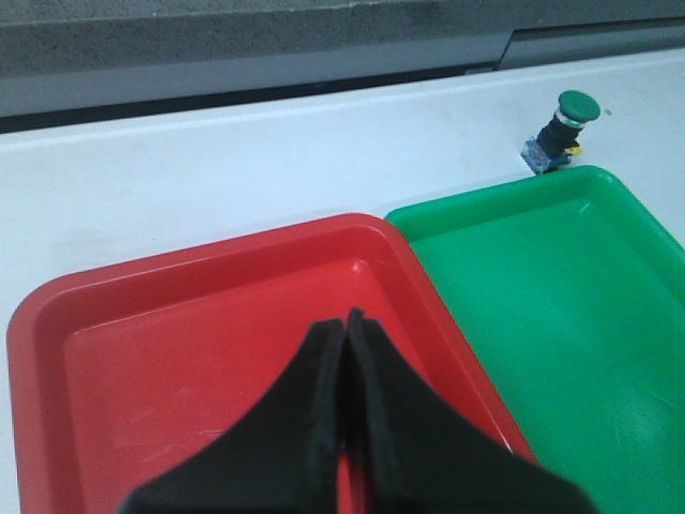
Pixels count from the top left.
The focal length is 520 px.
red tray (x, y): 215,354
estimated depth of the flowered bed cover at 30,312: not in view
